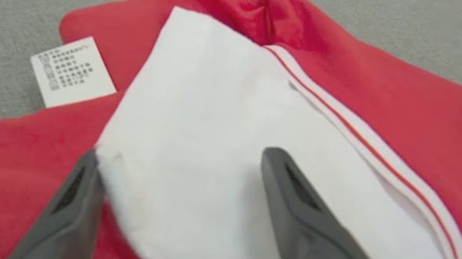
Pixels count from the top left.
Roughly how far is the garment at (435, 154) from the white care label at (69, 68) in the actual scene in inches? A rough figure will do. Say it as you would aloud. six inches
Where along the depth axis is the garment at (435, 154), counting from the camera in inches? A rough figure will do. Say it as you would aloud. six inches
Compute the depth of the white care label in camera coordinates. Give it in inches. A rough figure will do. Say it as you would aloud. six inches
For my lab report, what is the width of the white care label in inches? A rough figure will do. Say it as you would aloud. one inch
